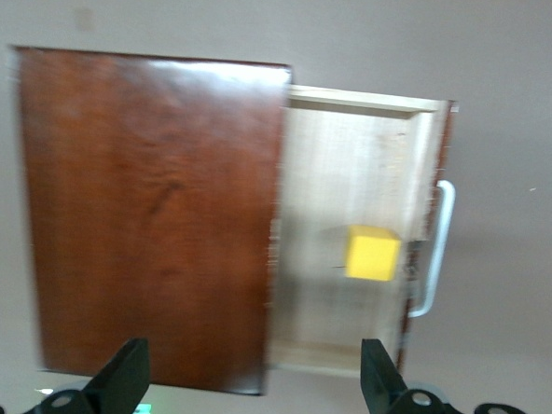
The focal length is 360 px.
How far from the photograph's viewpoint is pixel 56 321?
39.3 cm

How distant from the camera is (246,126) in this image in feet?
1.09

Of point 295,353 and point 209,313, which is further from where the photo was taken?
point 295,353

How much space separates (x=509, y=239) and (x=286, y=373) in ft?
1.38

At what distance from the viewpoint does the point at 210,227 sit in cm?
35.6

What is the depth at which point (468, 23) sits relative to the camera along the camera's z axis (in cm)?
48.8

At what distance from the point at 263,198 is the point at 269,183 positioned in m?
0.01

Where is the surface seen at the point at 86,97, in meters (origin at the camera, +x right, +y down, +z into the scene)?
(-0.178, -0.103, 0.340)

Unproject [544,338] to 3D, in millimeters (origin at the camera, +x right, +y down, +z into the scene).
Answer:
(429, 211, 565)

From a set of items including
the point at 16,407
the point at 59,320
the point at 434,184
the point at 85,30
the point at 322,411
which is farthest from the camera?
the point at 16,407

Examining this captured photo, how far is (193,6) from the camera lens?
1.685 feet

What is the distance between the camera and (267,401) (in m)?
0.63

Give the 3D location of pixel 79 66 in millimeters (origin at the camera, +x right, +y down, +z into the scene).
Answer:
(-181, -129, 335)

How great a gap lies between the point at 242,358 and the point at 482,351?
0.43 metres

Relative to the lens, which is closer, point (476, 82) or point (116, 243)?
point (116, 243)

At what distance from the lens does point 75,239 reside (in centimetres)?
37.1

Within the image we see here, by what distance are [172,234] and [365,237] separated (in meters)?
0.20

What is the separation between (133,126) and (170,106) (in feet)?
0.13

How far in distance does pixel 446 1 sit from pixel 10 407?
1008 mm

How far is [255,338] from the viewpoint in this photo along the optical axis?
377 millimetres

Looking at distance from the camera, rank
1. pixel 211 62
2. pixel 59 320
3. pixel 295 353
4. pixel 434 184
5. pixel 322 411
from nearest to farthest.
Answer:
pixel 211 62, pixel 434 184, pixel 59 320, pixel 295 353, pixel 322 411

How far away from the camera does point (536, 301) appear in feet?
1.81

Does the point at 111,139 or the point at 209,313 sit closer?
the point at 111,139
